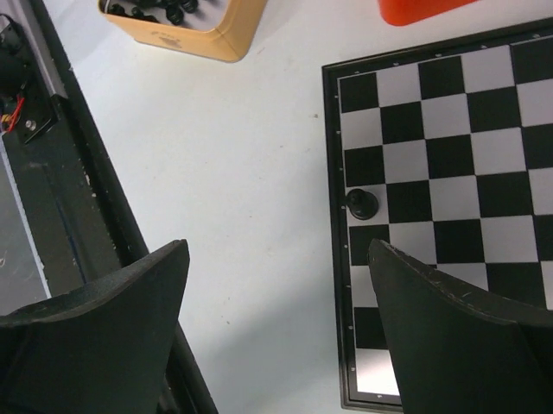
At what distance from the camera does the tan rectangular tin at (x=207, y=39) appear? 34 centimetres or so.
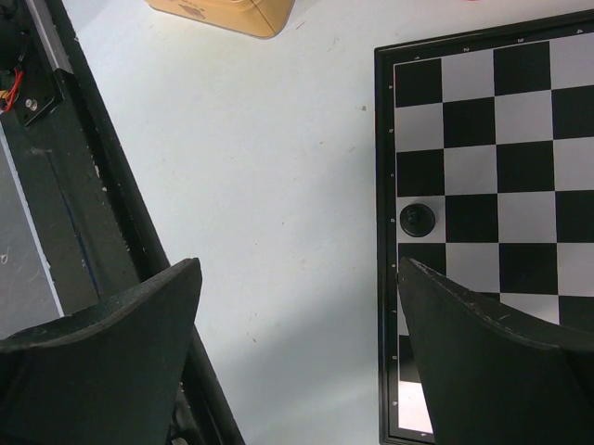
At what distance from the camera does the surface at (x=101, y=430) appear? 8 centimetres or so.
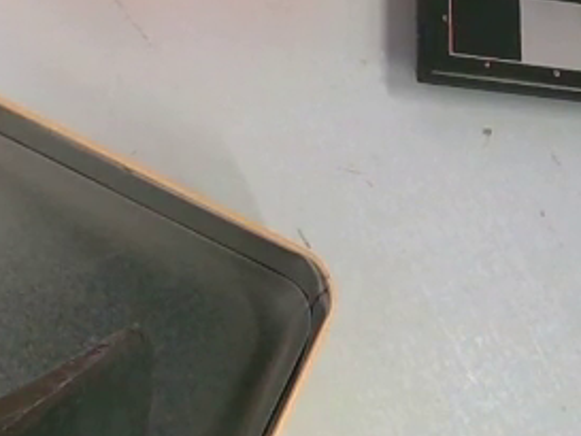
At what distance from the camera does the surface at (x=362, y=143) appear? 38 centimetres or so.
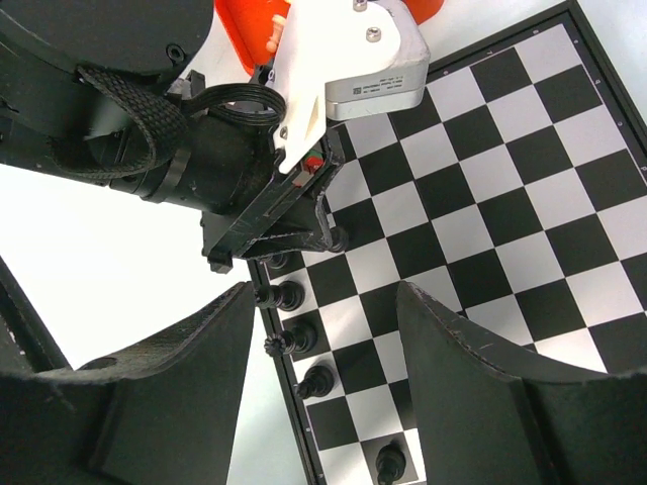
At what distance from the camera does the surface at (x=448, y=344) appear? 9 centimetres or so.
